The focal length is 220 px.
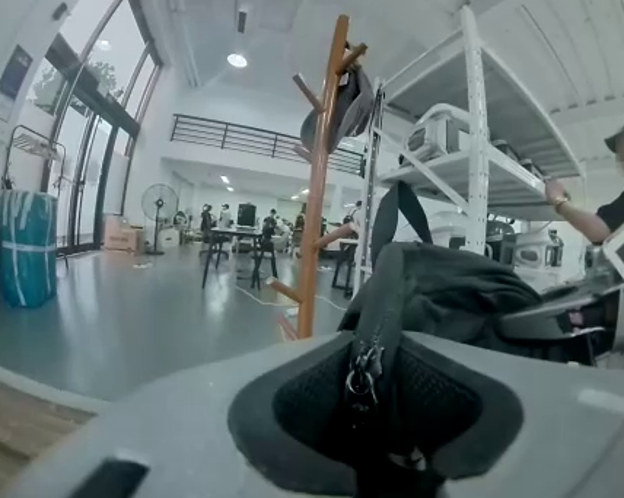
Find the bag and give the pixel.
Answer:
(451,287)

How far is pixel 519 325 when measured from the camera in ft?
0.440

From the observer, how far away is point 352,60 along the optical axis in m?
0.377

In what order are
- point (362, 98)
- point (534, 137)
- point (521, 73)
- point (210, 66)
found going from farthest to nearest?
point (210, 66), point (521, 73), point (534, 137), point (362, 98)

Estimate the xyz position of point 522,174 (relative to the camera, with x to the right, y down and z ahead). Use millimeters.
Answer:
(682, -242, 489)

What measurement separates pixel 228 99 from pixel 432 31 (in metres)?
5.855

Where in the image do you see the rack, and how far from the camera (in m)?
(320, 179), 0.431 m

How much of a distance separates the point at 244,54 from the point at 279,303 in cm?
540.6

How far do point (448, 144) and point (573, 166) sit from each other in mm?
1484

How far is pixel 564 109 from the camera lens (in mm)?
1213

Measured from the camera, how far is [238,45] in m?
3.823

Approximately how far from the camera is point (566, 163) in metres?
0.835

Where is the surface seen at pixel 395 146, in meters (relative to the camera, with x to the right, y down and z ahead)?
(0.322, -0.414, 0.778)

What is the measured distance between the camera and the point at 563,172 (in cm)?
96.2

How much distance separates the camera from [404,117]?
3.226 ft

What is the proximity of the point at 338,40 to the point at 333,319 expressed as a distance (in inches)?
84.34

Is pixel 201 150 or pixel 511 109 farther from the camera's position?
pixel 201 150

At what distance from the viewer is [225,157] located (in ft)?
18.205

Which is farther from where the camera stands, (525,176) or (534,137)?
(534,137)
